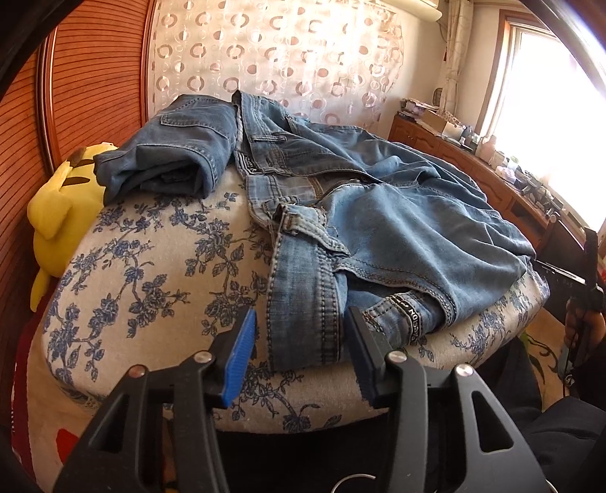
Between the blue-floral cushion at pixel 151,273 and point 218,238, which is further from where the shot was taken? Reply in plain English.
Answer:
Depth comparison of point 218,238 and the blue-floral cushion at pixel 151,273: the farther is point 218,238.
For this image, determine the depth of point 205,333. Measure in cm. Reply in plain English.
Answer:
The depth of point 205,333 is 13.1cm.
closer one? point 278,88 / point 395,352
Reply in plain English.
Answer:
Between point 278,88 and point 395,352, the one closer to the camera is point 395,352.
